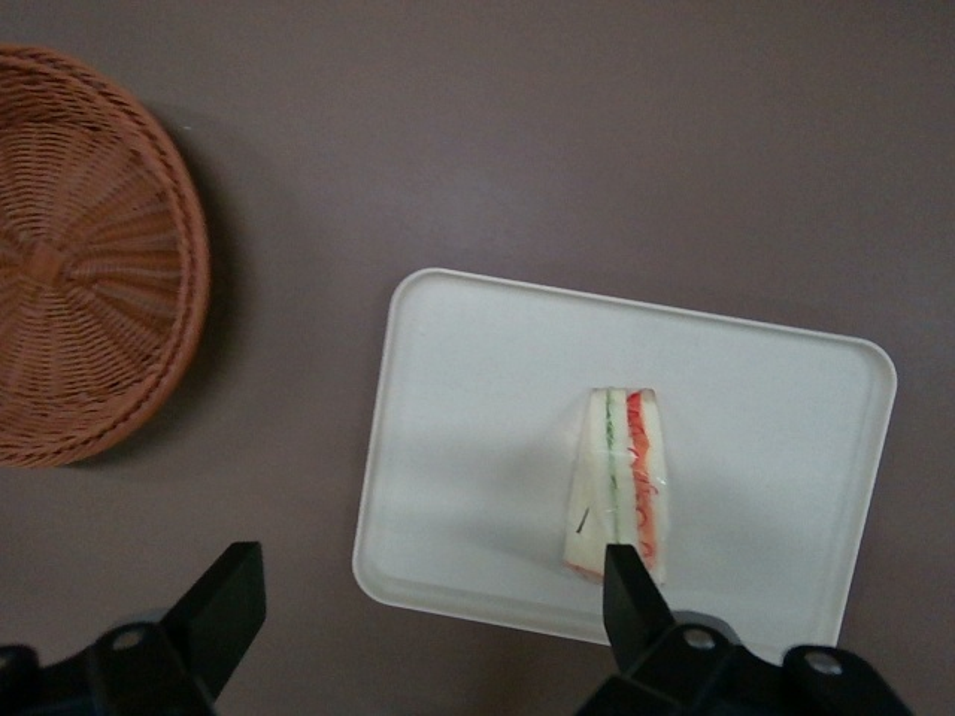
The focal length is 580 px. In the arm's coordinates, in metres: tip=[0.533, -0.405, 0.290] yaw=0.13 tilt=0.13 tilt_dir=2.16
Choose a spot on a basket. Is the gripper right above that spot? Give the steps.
Basket: pixel (105, 252)
Spot straight below the gripper: (485, 414)
Error right in the image: about -0.288 m
Error up in the image: about 0.127 m
Image right, in the arm's axes = (cos(yaw), sin(yaw)) = (cos(0.13), sin(0.13)) = (0.992, 0.130)
Image up, in the arm's axes = (-sin(yaw), cos(yaw)) = (-0.130, 0.992)
Move = error right * image right + error up * image up = -0.288 * (0.992, 0.130) + 0.127 * (-0.130, 0.992) = (-0.302, 0.089) m
Goal = tip + move = (0.533, -0.405) + (-0.302, 0.089) = (0.231, -0.316) m
Length of the move = sqrt((-0.302)^2 + 0.089^2) = 0.315 m
Lined up (within 0.02 m)? 0.315 >= 0.02, so no
